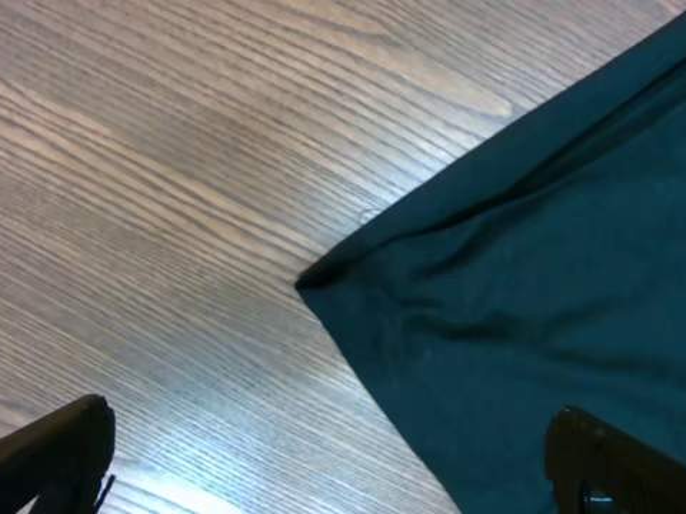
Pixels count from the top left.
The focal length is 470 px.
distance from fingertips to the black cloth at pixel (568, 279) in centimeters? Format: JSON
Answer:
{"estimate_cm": 22.4}
